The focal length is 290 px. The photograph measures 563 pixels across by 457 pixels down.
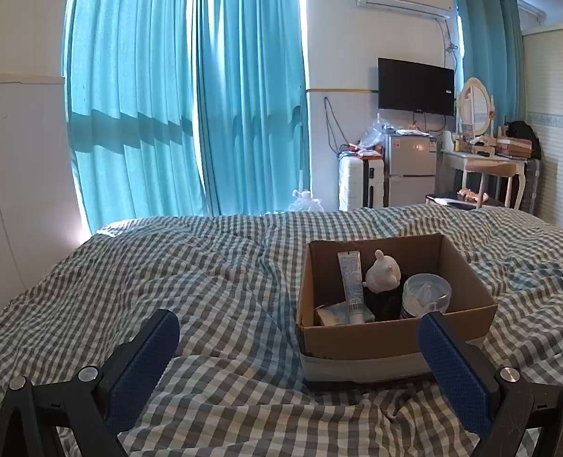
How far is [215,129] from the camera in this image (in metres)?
2.300

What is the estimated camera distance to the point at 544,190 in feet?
6.234

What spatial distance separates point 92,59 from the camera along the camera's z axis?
846mm

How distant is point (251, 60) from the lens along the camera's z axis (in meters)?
2.121

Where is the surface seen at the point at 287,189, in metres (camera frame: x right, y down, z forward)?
(0.048, -0.339, 2.523)

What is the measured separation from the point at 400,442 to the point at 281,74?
2471 mm

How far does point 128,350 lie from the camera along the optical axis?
0.079m

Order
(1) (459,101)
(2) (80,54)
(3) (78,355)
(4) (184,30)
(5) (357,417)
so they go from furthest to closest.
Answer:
(1) (459,101)
(4) (184,30)
(2) (80,54)
(3) (78,355)
(5) (357,417)

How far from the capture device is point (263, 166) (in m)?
2.443

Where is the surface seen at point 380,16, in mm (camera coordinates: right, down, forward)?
(798, -1788, 1865)

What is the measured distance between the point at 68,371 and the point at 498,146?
114.93 inches

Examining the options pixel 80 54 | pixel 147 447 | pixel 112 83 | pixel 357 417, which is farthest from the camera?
pixel 112 83

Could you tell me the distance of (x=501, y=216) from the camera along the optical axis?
675mm

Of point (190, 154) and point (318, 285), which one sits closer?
point (318, 285)

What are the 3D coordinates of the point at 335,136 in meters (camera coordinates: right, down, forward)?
(0.430, -0.752, 2.271)

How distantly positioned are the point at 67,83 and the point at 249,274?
2.944 feet

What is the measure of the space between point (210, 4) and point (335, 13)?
41.69 inches

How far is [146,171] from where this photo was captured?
140.0 centimetres

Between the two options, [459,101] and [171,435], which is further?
[459,101]

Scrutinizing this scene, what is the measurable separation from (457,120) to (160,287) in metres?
2.580

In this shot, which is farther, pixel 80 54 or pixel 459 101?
pixel 459 101

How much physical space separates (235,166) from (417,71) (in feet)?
5.747

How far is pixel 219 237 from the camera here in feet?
2.286
